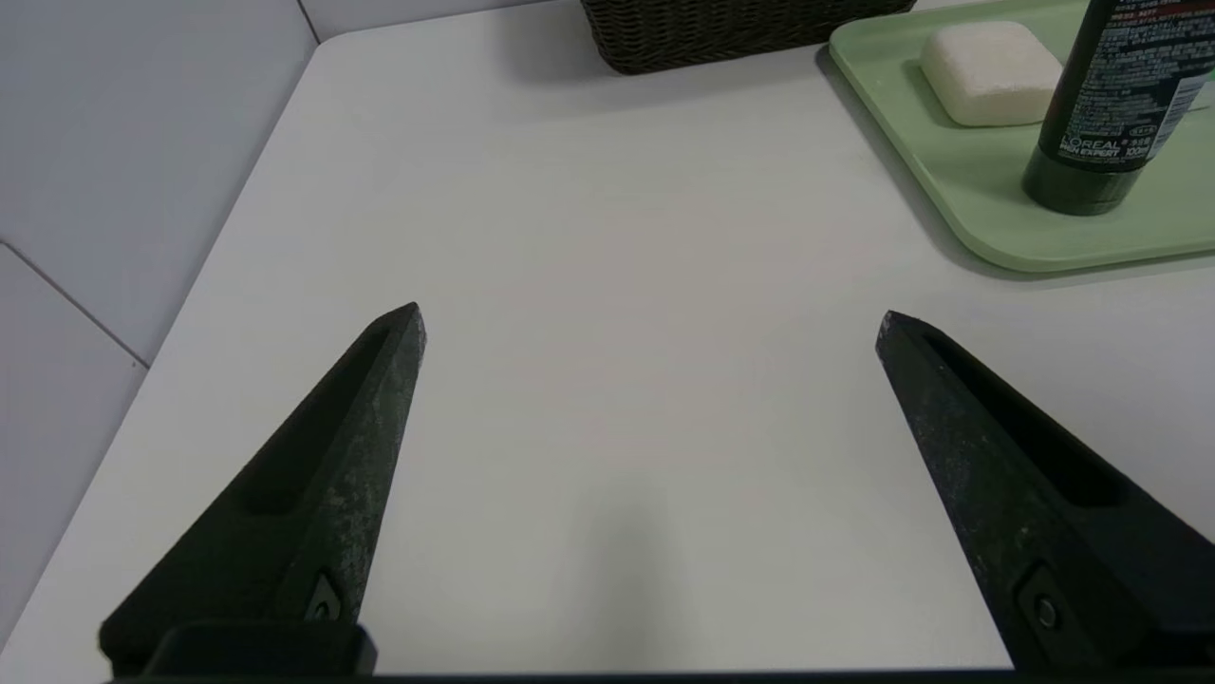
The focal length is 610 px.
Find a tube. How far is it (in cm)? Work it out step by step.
Pixel: (1110, 104)
Endpoints: (1060, 76), (1178, 123)
Size in the image = sqrt((1178 - 1060)^2 + (123 - 76)^2) = 127 px
Actual size: about 5.5 cm
Distance = focal length * actual size / size in the image = 610 * 5.5 / 127 = 26.4 cm
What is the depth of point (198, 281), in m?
0.36
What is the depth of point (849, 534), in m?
0.22
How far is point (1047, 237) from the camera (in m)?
0.30
